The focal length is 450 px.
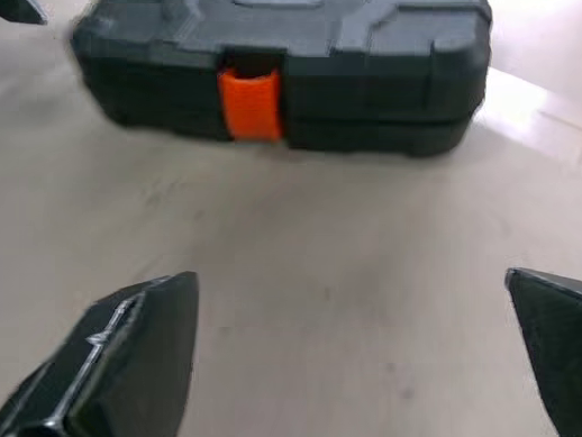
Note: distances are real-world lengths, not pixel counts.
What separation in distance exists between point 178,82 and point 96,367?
0.691 ft

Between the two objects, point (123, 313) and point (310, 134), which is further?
point (310, 134)

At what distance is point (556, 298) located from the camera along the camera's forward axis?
3.04 inches

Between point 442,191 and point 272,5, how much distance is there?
14.1cm

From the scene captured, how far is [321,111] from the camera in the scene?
0.784ft

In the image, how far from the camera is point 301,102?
236mm

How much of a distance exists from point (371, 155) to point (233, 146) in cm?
8.2

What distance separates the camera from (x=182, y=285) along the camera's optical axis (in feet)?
0.295

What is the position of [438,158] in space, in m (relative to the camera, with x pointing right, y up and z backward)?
(0.084, 0.034, -0.250)

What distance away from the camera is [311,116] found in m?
0.241

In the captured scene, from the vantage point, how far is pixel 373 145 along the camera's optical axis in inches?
9.82

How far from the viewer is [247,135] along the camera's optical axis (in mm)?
253

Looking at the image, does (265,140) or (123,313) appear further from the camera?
(265,140)

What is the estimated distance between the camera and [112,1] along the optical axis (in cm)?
27.6

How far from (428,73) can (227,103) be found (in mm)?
105

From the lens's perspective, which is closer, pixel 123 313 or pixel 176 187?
pixel 123 313

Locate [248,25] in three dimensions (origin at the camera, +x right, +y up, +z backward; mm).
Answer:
(-23, 105, -244)

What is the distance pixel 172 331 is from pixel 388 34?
0.201 metres

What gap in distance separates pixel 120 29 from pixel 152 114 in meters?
0.048

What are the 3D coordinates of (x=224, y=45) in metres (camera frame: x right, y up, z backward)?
(-0.035, 0.090, -0.235)

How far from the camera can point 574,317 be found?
7.1cm
